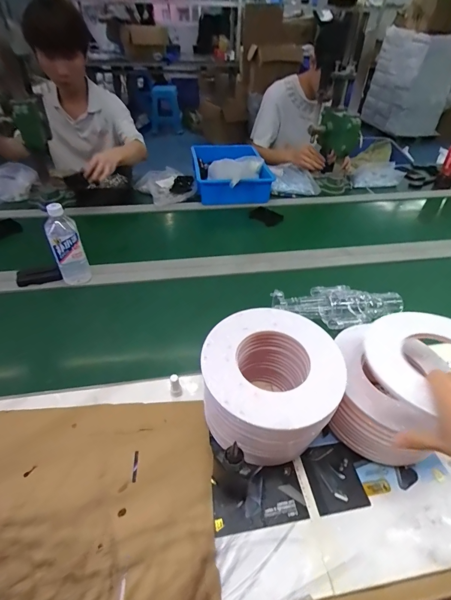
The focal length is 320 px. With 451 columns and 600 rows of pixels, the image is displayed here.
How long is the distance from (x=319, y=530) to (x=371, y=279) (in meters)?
0.670

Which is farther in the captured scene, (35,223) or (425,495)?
(35,223)

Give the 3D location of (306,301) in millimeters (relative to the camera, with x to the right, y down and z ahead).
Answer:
(181, 4, 713)

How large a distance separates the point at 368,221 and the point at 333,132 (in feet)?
1.350

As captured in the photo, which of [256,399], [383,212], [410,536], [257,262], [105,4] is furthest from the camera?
[105,4]

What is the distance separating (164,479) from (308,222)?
0.999 m

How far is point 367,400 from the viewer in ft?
1.440

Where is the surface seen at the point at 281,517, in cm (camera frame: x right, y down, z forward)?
(7.9, 30.7, 44.9)

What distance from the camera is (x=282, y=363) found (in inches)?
21.48

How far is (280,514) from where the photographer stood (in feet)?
1.478

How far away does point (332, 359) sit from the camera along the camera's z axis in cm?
44.5

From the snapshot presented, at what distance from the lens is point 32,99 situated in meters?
0.966

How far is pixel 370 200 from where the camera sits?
1.253 m

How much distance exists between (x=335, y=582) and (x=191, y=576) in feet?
0.594

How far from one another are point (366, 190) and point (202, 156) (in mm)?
660

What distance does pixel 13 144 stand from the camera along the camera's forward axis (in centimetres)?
117.4

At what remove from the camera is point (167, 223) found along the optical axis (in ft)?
3.995

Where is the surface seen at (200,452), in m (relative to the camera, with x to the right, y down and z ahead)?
(-0.039, 0.241, 0.505)

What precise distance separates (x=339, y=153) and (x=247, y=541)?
1.143 meters

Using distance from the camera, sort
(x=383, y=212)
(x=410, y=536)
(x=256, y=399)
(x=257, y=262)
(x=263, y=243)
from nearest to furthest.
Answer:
(x=256, y=399) → (x=410, y=536) → (x=257, y=262) → (x=263, y=243) → (x=383, y=212)

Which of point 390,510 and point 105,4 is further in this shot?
point 105,4

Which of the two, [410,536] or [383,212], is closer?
[410,536]

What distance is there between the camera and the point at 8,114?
3.659 ft
